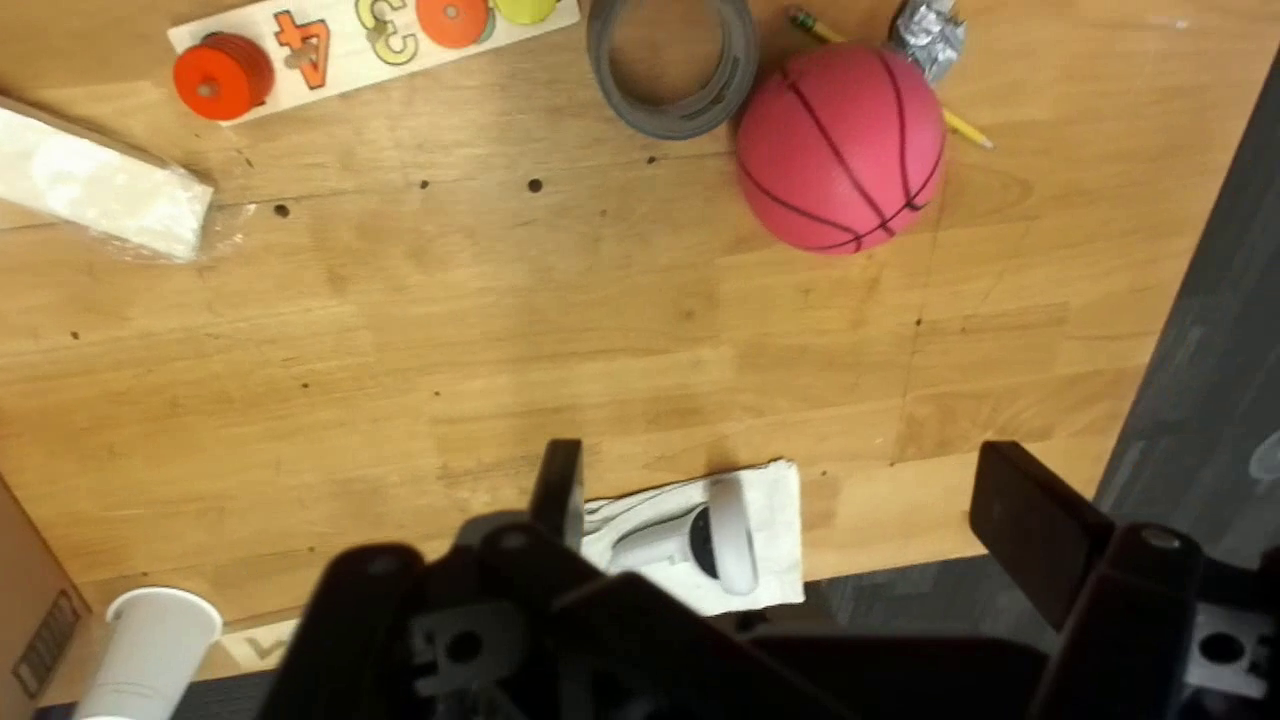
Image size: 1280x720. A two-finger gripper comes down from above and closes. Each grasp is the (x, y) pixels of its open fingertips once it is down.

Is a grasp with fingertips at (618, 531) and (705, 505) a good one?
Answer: No

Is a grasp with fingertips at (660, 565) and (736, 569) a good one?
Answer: No

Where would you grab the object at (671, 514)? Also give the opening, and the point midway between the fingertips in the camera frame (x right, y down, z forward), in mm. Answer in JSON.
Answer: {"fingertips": [[690, 571], [760, 541]], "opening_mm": 65, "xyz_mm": [68, 163, 618]}

